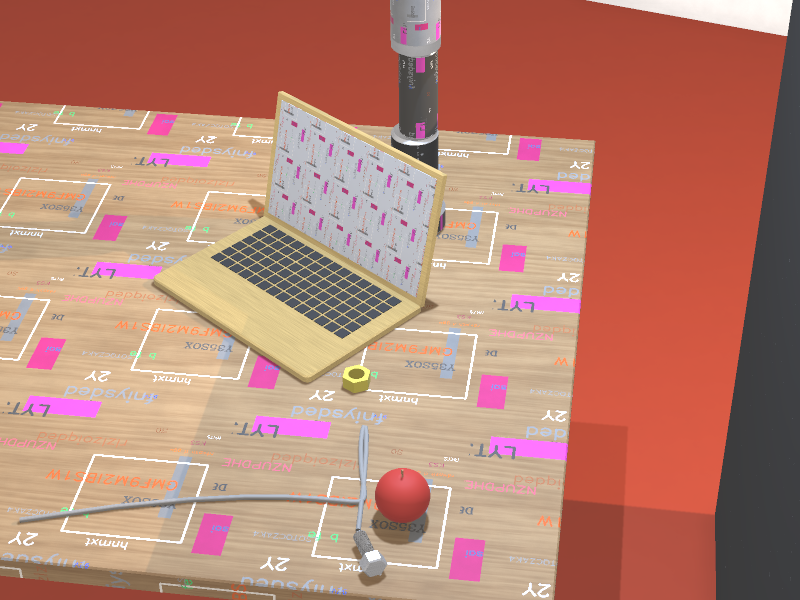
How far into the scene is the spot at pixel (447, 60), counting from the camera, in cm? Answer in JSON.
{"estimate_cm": 434}
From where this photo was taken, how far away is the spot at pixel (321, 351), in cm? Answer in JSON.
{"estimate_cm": 207}
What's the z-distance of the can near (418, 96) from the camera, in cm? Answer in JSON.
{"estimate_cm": 216}
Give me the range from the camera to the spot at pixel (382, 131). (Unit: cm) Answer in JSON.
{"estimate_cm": 253}
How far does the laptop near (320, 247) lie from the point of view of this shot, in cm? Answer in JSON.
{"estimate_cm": 226}
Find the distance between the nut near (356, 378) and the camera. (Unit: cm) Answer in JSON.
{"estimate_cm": 205}
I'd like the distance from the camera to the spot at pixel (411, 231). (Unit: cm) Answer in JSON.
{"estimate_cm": 212}
